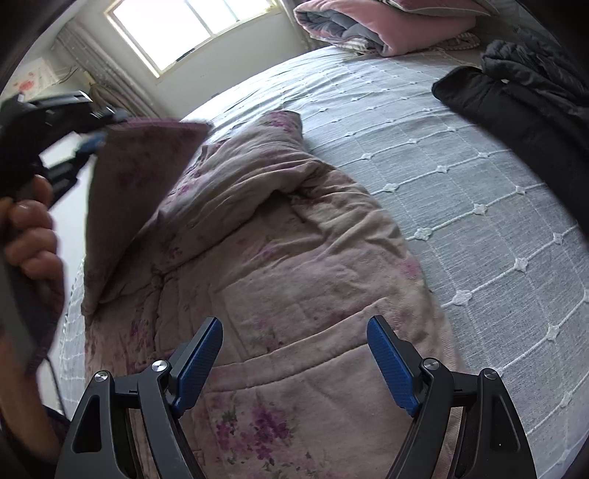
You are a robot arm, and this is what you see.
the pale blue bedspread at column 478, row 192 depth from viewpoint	18 centimetres
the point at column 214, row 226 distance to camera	24 centimetres
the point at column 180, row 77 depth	149 centimetres
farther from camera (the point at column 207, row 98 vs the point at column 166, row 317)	the point at column 207, row 98
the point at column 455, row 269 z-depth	16 centimetres
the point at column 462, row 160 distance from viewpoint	20 centimetres
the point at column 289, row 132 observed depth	27 centimetres
